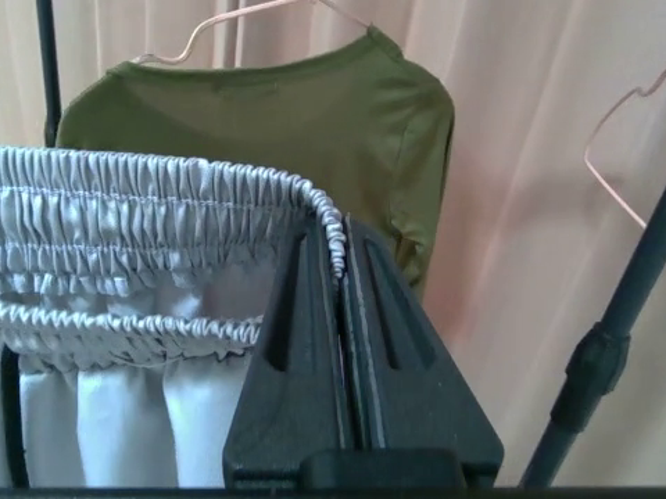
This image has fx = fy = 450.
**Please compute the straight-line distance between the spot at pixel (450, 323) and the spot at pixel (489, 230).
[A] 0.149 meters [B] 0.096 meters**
[A]

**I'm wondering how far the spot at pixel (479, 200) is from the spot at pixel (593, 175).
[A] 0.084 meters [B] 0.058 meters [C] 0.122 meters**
[C]

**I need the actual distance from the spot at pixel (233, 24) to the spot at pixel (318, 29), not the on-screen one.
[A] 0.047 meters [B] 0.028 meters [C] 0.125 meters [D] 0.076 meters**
[C]

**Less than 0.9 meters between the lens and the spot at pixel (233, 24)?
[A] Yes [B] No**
[A]

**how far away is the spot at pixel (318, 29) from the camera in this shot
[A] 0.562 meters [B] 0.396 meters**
[A]

